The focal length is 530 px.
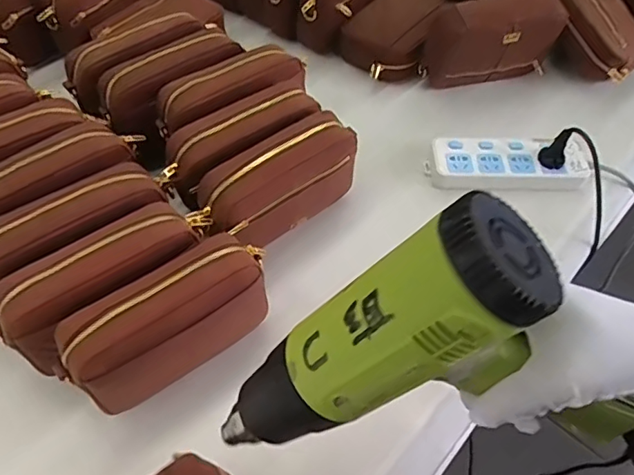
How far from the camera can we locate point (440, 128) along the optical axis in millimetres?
757

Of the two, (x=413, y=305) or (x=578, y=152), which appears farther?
(x=578, y=152)

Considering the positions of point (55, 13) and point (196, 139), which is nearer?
point (196, 139)

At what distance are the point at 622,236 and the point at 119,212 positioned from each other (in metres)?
0.68

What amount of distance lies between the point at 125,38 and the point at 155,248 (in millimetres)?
322

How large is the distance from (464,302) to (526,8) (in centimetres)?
64.7

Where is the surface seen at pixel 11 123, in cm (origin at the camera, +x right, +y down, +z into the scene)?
(-34.3, -12.8, 59.7)

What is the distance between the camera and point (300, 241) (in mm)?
657

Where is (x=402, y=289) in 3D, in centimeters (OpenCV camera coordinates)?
(4.3, 2.6, 26.4)

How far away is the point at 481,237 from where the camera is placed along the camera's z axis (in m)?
0.24

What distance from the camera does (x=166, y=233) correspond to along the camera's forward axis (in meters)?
0.52

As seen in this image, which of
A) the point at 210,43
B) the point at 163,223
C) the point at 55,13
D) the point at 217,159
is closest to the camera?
the point at 163,223

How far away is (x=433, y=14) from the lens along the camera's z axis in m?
0.72

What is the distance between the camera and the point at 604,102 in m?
0.79

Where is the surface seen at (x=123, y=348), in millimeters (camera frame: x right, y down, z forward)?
(-166, 95, 454)

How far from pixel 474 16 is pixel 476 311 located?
0.71m

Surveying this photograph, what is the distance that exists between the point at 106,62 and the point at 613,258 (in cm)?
76.2

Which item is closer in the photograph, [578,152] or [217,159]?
[217,159]

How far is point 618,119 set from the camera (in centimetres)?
79.9

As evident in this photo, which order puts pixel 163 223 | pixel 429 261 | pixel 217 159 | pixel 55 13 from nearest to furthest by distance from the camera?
pixel 429 261 → pixel 163 223 → pixel 217 159 → pixel 55 13

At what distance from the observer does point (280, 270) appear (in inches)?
24.47

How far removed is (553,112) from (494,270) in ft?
2.14

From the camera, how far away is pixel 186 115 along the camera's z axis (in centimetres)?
63.4
